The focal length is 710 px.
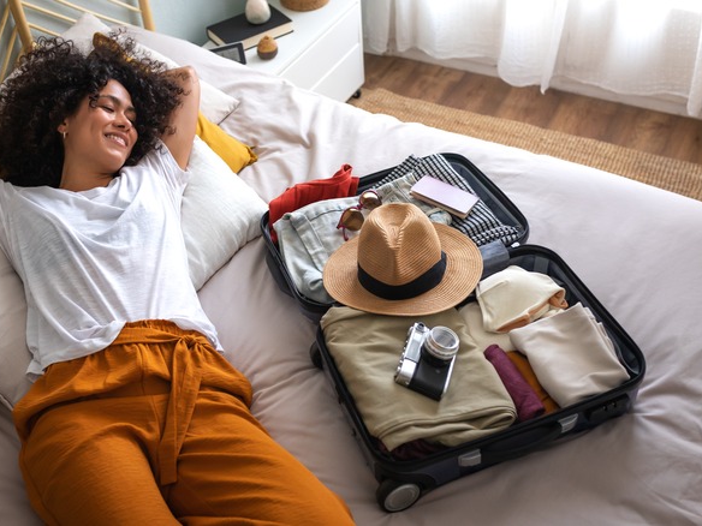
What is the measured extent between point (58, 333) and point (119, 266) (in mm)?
188

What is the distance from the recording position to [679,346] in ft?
4.48

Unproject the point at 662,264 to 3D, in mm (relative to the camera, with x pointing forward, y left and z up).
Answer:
(1515, -647, -4)

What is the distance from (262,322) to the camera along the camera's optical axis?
5.03ft

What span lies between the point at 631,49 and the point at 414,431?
2.07 meters

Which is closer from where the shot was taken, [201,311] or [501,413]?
[501,413]

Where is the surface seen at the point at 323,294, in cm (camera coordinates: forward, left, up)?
(149, 6, -7)

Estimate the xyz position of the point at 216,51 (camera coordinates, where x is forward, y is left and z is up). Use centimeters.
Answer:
(241, 46, 73)

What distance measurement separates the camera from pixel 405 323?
4.46 feet

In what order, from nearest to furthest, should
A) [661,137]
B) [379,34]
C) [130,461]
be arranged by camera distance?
1. [130,461]
2. [661,137]
3. [379,34]

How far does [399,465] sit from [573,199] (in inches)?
32.8

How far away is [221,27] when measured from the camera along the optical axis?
2.58 meters

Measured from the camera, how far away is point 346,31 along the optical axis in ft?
9.03

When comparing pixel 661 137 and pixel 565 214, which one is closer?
pixel 565 214

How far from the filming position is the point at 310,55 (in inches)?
101

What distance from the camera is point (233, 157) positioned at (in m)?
1.90

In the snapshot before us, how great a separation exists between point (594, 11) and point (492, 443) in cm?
206

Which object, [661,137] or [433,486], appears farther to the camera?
[661,137]

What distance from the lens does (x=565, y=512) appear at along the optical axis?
1167 mm

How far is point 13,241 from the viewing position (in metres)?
1.47

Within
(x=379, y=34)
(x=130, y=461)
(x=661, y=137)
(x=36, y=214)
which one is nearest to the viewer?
(x=130, y=461)

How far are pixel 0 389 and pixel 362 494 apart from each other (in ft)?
2.41

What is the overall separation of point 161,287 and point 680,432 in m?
1.01
